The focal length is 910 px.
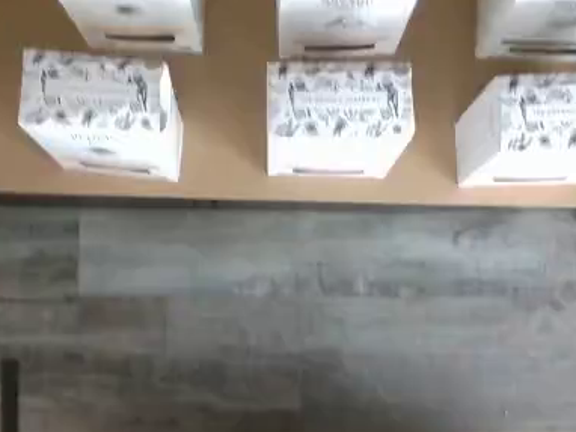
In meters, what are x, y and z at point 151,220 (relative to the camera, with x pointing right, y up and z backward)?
(-0.153, -0.005, -1.011)

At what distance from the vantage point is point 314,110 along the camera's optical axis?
2.532 feet

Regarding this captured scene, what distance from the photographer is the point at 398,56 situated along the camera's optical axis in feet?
3.189

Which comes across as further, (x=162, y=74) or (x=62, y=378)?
(x=62, y=378)

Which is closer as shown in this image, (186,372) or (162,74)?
(162,74)

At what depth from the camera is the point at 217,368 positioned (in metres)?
0.987

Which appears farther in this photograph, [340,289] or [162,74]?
[340,289]

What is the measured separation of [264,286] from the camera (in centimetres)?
100.3

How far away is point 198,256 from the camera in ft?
3.300

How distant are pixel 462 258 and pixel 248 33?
338mm

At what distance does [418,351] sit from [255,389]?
0.601 ft

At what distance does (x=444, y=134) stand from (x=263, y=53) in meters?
0.208

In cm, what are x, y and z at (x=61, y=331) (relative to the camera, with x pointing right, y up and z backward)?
(-25.0, -12.8, -98.8)

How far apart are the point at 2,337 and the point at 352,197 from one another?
41.3cm

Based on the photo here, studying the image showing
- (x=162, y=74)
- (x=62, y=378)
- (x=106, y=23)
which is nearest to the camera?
(x=162, y=74)

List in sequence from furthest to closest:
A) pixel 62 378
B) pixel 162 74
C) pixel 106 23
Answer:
pixel 62 378
pixel 106 23
pixel 162 74

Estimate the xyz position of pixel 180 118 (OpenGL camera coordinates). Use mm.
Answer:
(-107, 97, -900)

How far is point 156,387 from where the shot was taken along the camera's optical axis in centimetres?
98.1

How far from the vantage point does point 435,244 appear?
1016 millimetres

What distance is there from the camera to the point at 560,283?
3.325 ft

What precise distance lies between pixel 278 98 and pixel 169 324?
33.3 cm

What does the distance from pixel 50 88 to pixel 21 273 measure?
0.988ft

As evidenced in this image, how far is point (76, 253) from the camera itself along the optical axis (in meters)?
1.002
